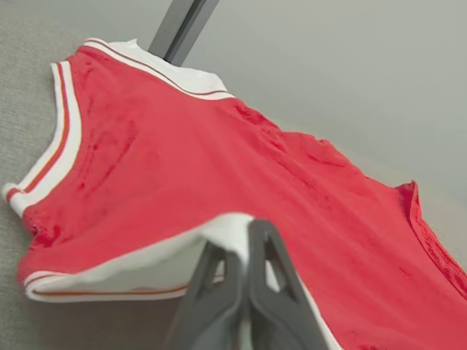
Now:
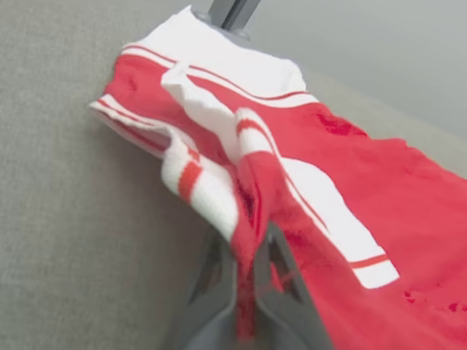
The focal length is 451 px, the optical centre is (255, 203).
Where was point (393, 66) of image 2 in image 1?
[317, 102]
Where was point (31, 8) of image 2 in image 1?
out of view
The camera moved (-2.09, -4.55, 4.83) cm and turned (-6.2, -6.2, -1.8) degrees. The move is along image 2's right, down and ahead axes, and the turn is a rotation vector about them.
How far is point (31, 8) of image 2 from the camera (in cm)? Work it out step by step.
Match in image 1: out of view, so can't triangulate
Depth by eye ≈ 28.6 cm
